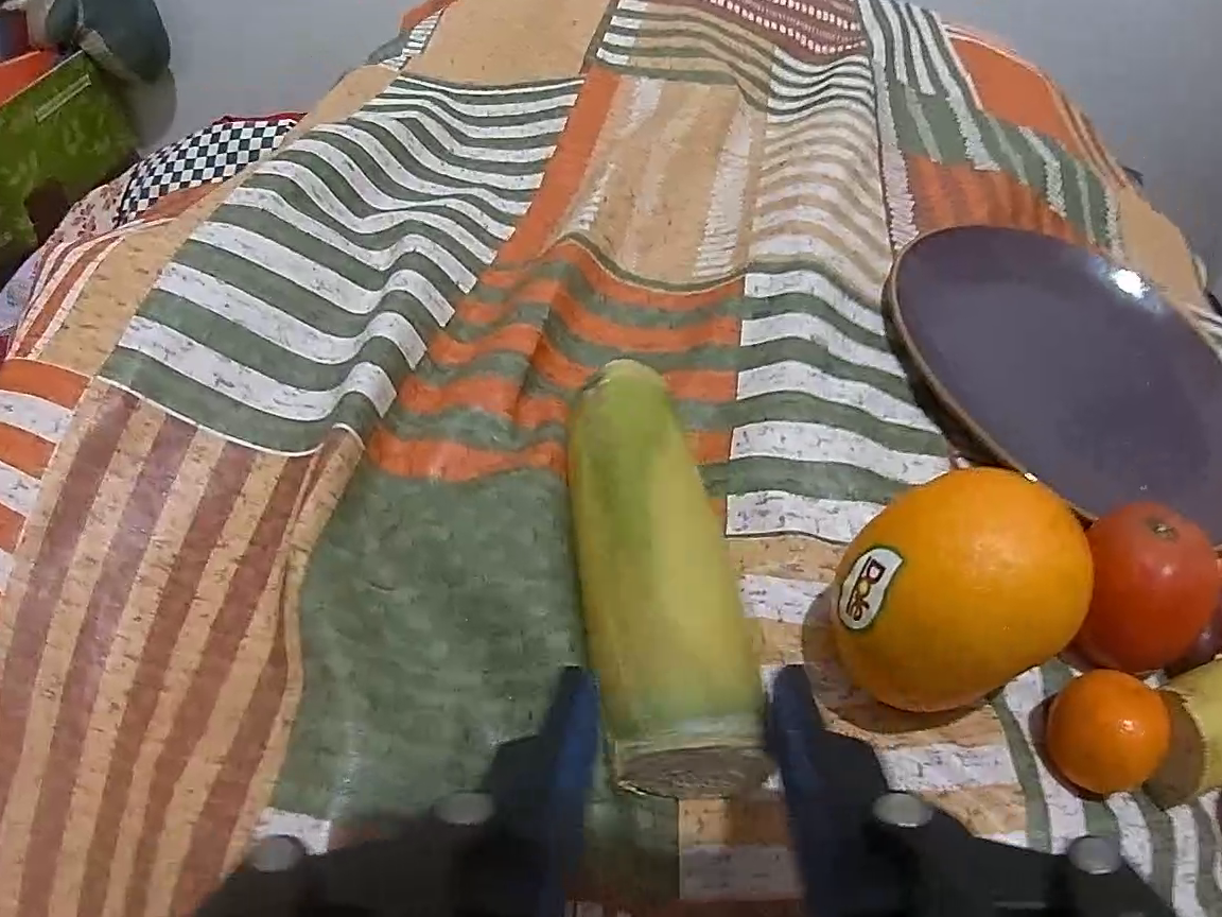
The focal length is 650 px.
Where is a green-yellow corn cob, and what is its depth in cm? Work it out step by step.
Location: (655, 559)
Opposite edges: (579, 598), (732, 566)
Span in pixels = sqrt((732 - 579)^2 + (598 - 566)^2) = 156 px
Actual span: about 3.4 cm
Distance = focal length * actual span / span in pixels = 650 * 3.4 / 156 = 14.2 cm
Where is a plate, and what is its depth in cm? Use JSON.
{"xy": [1079, 368], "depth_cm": 24.8}
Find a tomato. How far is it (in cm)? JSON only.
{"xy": [1153, 586], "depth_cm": 14.0}
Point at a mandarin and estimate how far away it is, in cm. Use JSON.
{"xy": [1107, 731], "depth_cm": 12.6}
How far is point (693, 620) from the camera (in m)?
0.127
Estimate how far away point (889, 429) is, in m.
0.205
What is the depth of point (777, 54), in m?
0.380
